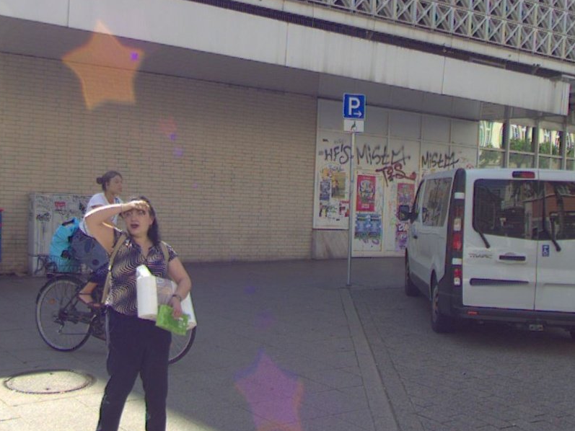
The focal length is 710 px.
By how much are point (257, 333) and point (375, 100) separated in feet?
36.2

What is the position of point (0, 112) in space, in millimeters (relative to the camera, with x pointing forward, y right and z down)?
(12296, -5161, -1785)

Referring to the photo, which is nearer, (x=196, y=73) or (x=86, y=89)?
(x=86, y=89)

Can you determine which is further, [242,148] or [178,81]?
[242,148]

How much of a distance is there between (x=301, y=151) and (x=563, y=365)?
9820 mm

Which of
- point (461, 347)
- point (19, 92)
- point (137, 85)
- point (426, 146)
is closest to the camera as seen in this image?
point (461, 347)

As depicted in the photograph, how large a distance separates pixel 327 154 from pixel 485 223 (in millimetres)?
9090

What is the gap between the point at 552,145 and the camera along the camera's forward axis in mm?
22356

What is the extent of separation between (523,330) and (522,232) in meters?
1.53

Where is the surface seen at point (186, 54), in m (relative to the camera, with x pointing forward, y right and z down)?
(12.62, -1.82, -2.78)

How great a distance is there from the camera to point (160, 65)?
14.1 m

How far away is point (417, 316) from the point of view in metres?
9.40

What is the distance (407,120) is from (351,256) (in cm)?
398

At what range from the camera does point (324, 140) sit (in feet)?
55.1

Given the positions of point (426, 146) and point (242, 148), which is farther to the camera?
point (426, 146)

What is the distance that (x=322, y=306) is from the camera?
9.75 m

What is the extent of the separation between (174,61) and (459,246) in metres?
7.49

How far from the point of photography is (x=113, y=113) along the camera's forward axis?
13629 mm

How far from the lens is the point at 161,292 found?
407 centimetres

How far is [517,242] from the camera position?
799 cm

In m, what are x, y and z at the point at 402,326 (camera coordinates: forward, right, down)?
(8.81, 1.36, 1.29)

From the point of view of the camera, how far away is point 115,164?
45.0 ft

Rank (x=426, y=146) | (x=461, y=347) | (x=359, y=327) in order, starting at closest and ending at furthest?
(x=461, y=347) → (x=359, y=327) → (x=426, y=146)
